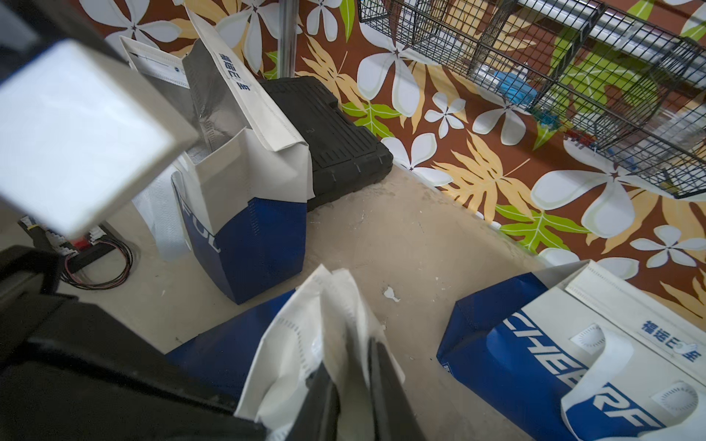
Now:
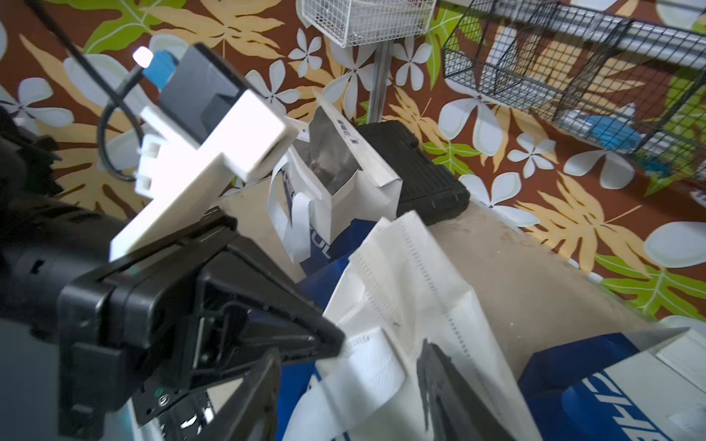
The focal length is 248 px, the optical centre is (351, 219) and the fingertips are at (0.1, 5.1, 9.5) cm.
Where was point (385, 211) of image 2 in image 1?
[294, 186]
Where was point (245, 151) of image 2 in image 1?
out of view
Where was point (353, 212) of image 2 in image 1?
[249, 189]
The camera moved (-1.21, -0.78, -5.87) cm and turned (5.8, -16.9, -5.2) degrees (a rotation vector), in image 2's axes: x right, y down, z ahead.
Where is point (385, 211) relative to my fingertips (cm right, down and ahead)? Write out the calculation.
Same point in image 1: (294, 186)
Lens distortion: small, but non-square pixels can throw off triangulation
Depth: about 33.3 cm
Right of the camera: about 4.7 cm
Down from the camera: about -1.0 cm
Offset = (right, down, depth) - fingertips = (4.7, -1.0, 33.3) - (0.1, 5.1, 9.5) = (4.6, -6.1, 23.8) cm
Is that point where the fingertips would close? no
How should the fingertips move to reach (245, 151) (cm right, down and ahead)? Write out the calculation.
Same point in image 1: out of view, so can't triangulate
Depth: about 10.2 cm
Right of the camera: about -4.4 cm
Down from the camera: about -2.6 cm
Offset = (right, down, depth) - fingertips = (-4.4, -2.6, 10.2) - (0.1, 5.1, 9.5) = (-4.5, -7.7, 0.7) cm
Is that point where the fingertips would close? no
